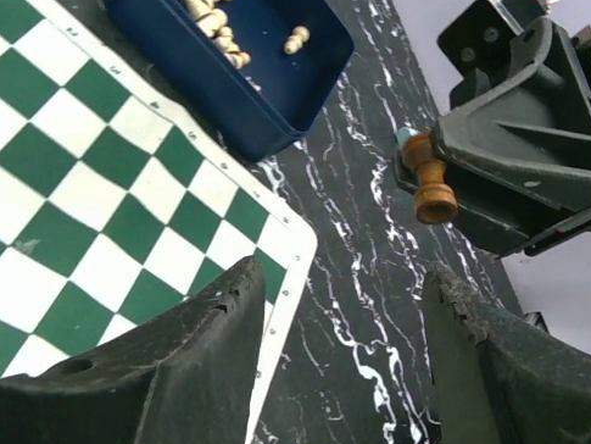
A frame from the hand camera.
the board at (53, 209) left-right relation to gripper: left
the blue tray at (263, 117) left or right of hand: left
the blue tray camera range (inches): 16.8
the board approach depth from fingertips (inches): 4.9
